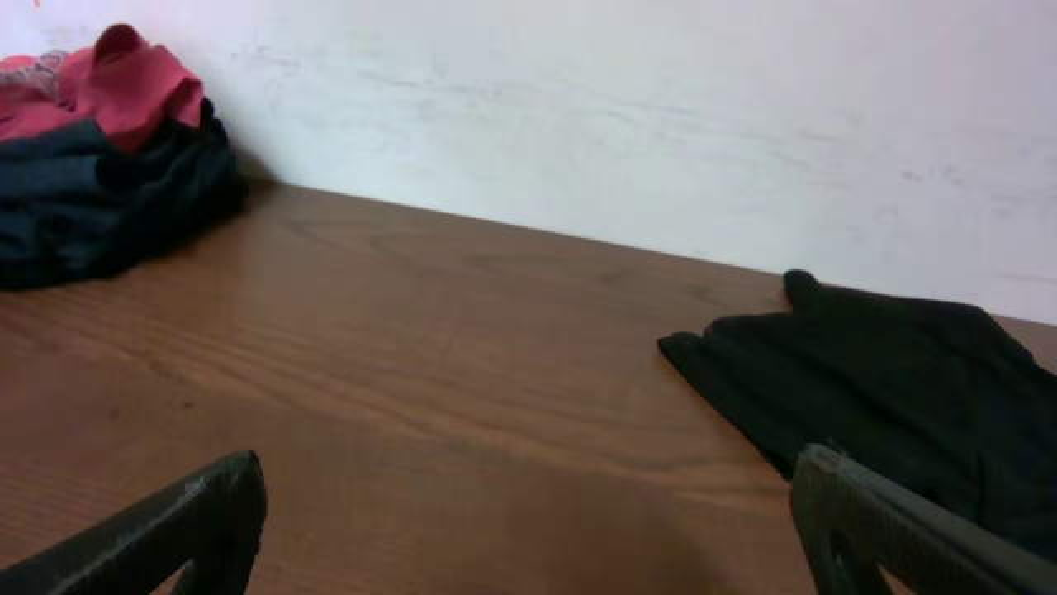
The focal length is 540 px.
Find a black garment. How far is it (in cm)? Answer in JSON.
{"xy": [101, 205], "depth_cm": 40.7}
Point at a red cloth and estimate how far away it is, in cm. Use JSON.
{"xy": [123, 83], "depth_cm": 45.6}
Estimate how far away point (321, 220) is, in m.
0.58
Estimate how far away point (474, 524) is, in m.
0.28
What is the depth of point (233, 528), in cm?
8.6
